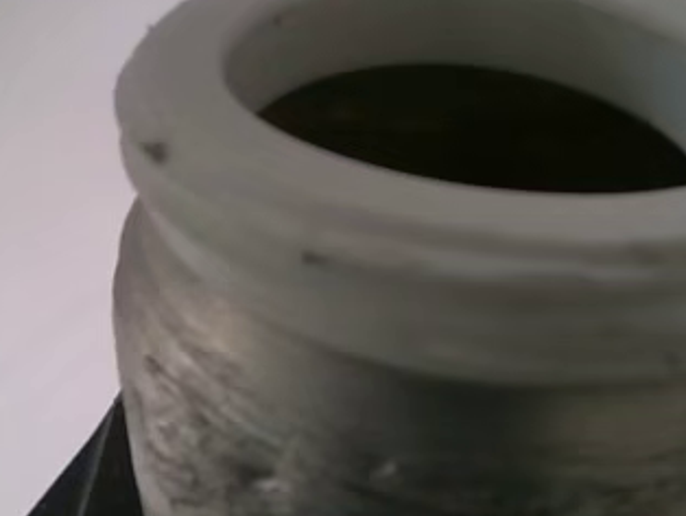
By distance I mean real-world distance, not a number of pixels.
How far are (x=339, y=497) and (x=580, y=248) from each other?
2.1 cm

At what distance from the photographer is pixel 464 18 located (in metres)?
0.065

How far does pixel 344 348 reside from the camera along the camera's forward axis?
5.2cm

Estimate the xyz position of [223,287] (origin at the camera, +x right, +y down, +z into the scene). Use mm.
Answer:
(-7, 2, 53)

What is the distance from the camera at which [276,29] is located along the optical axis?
6.1 cm

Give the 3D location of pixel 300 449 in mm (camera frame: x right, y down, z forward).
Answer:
(-3, 12, 53)

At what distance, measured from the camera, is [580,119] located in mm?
67

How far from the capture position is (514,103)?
68 millimetres

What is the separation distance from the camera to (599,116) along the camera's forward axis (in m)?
0.066

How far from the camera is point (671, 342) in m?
0.054

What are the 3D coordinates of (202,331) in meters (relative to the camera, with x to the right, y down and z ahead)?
(-0.009, 0.005, 0.054)

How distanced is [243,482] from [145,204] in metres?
0.019

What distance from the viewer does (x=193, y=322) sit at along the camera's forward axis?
5.4cm

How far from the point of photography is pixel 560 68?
66 mm
